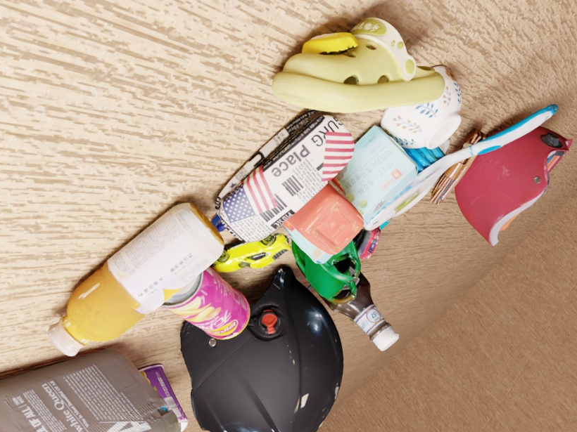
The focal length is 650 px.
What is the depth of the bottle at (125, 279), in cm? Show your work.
Edges: (54, 345), (210, 221)
Real size ≈ 19.7 cm
Size in pixels = sqrt((210 - 54)^2 + (345 - 221)^2) = 199 px
Distance from the camera = focal length * real size / size in pixels = 650 * 19.7 / 199 = 64.3 cm
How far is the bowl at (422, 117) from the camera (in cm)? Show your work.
Edges: (397, 142), (459, 86)
Real size ≈ 10.5 cm
Size in pixels = sqrt((459 - 397)^2 + (142 - 86)^2) = 84 px
Distance from the camera = focal length * real size / size in pixels = 650 * 10.5 / 84 = 81.2 cm
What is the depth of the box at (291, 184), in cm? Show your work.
Edges: (218, 231), (337, 121)
Real size ≈ 16.7 cm
Size in pixels = sqrt((337 - 218)^2 + (231 - 121)^2) = 162 px
Distance from the camera = focal length * real size / size in pixels = 650 * 16.7 / 162 = 67.0 cm
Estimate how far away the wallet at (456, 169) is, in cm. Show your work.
Edges: (481, 131), (432, 203)
Real size ≈ 14.2 cm
Size in pixels = sqrt((481 - 432)^2 + (203 - 131)^2) = 87 px
Distance from the camera = focal length * real size / size in pixels = 650 * 14.2 / 87 = 106.1 cm
